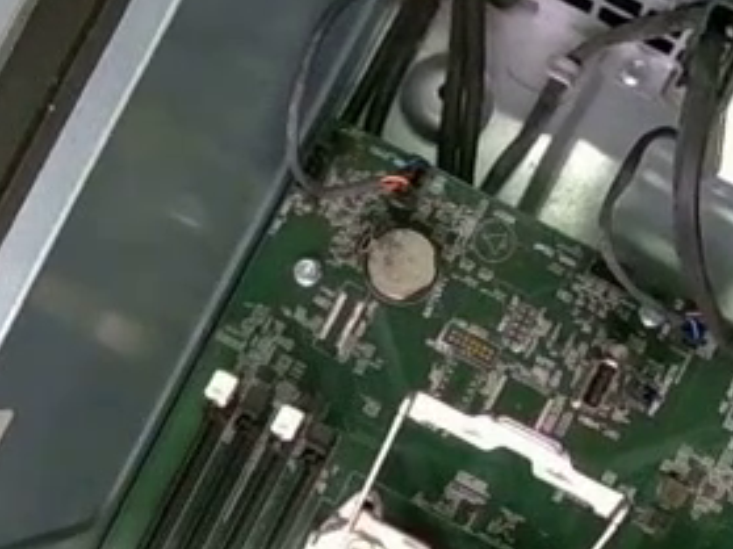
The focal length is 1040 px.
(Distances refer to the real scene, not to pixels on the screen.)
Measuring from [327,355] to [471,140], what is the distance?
7.8cm

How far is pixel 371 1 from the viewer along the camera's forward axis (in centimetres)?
29.9

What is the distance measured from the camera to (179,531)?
29.9 centimetres

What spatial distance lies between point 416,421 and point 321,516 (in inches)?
1.52

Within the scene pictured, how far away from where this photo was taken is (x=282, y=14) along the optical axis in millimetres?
233

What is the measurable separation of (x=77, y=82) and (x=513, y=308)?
0.547 feet

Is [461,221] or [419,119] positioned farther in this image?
[419,119]

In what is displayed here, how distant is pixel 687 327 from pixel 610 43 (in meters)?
0.087

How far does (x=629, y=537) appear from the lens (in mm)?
290

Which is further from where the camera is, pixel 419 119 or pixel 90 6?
pixel 419 119

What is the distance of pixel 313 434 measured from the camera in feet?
0.982

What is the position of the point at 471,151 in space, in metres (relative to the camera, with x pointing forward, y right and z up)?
(0.318, 0.032, 0.037)

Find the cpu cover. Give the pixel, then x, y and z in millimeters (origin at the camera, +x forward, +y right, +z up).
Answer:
[495,505], at (294, 37, -67)

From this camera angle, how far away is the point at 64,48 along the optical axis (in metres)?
0.163

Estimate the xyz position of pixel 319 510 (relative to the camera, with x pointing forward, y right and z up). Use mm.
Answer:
(297, -14, -68)

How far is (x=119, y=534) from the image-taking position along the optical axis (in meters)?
0.300

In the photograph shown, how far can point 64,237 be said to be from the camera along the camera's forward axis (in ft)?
0.548

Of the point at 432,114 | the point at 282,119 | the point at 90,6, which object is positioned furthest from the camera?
the point at 432,114
